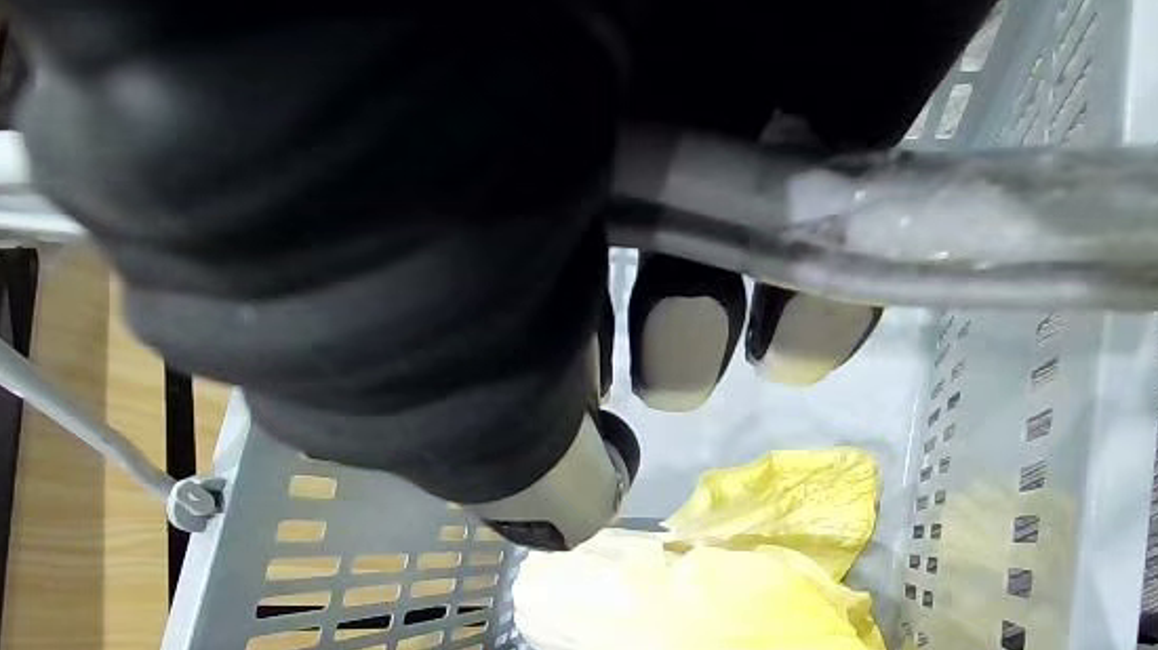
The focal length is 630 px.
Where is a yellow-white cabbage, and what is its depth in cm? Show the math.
Position in the image: (750, 638)
Opposite edges: (519, 631), (875, 618)
Apparent size = √((875 − 519)² + (631 − 618)²) = 356 px
True size ≈ 18.2 cm
Depth = focal length × true size ÷ apparent size = 630 × 18.2 ÷ 356 = 32.2 cm
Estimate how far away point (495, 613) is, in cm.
36.3
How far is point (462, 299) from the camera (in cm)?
5.6
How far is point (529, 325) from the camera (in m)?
0.06
